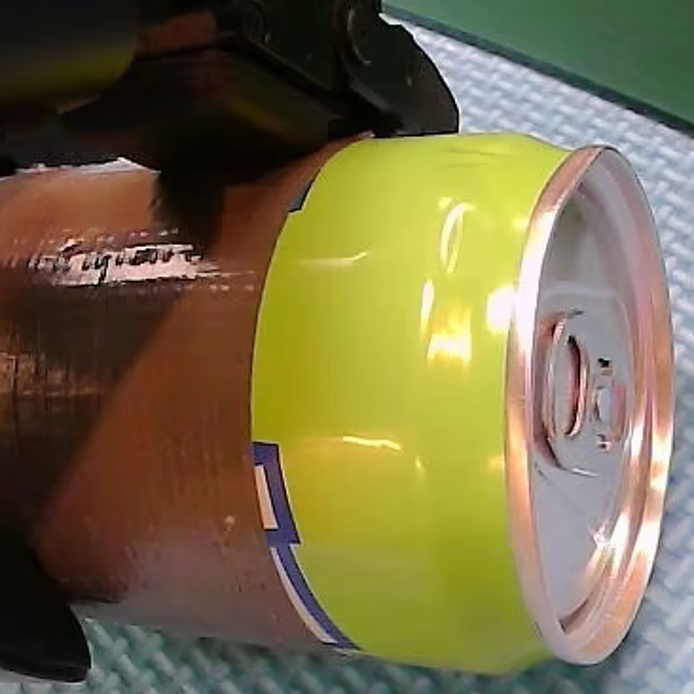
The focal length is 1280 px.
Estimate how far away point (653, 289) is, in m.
0.131
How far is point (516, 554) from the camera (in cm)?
10.2
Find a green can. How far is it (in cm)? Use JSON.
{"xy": [346, 402], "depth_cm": 10.6}
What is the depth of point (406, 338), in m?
0.105
